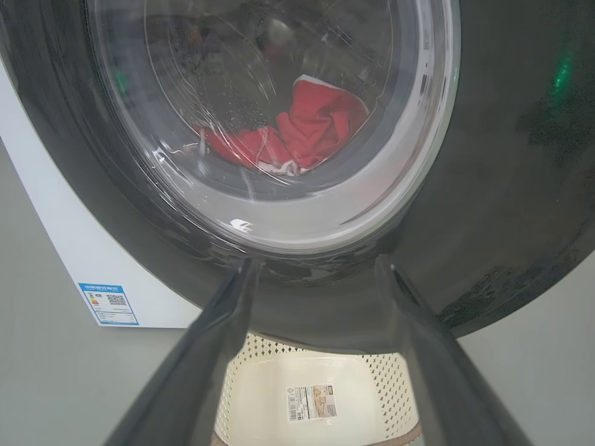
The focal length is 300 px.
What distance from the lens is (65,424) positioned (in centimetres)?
40.4

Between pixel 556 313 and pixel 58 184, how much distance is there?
1.022 m

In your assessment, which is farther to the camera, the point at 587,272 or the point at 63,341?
the point at 587,272

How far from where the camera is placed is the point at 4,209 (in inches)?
28.28

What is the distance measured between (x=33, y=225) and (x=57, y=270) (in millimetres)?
173

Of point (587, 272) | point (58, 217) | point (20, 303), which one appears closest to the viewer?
point (58, 217)

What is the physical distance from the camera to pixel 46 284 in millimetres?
576

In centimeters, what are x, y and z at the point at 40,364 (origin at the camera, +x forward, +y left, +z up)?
(46.3, 39.8, -21.9)

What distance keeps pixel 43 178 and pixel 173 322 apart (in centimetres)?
28.2

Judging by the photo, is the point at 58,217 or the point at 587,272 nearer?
the point at 58,217

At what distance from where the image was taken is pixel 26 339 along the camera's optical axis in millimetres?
490

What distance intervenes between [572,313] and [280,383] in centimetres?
76.1

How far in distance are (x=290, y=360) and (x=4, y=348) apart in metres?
0.459

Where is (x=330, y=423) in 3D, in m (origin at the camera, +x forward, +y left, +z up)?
(0.444, -0.051, -0.310)

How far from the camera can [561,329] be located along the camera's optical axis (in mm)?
651

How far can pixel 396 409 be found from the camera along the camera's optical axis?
43.0 cm

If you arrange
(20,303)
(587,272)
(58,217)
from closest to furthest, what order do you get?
(58,217) → (20,303) → (587,272)

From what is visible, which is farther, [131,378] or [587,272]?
[587,272]

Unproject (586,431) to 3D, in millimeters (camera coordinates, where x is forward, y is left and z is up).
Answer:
(466, -520, -375)

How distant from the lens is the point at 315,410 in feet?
1.502

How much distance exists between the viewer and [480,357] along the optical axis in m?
0.565

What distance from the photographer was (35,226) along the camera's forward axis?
686 mm

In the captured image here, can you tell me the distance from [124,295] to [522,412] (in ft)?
2.315
